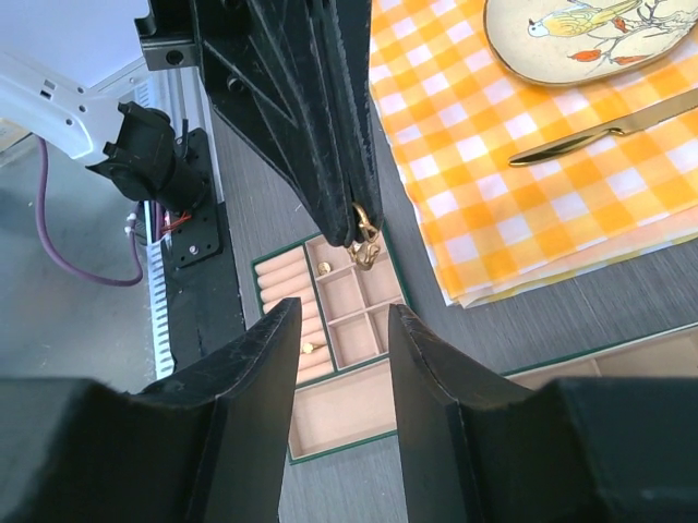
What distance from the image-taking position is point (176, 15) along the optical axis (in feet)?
0.488

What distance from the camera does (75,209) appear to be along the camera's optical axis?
65.3 centimetres

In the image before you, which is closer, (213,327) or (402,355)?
(402,355)

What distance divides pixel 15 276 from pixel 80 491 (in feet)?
2.608

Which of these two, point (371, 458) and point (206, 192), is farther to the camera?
point (206, 192)

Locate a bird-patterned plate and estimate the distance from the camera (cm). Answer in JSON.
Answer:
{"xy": [578, 38], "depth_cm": 42.9}

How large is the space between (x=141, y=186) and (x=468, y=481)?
489mm

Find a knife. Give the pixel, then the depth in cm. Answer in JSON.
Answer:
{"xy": [599, 133], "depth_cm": 40.1}

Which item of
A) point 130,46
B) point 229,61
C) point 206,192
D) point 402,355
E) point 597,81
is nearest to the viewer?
point 402,355

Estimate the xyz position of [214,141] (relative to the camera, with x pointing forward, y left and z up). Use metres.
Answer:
(0.589, 0.189, 0.166)

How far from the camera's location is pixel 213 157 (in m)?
0.580

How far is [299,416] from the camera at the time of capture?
42.2 cm

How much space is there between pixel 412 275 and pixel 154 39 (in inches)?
12.72

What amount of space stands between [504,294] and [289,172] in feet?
0.978

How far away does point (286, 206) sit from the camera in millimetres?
511

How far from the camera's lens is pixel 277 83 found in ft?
0.440

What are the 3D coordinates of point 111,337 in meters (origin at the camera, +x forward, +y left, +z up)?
(0.546, 0.308, -0.098)

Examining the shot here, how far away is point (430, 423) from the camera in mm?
72

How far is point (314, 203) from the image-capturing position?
13.9cm
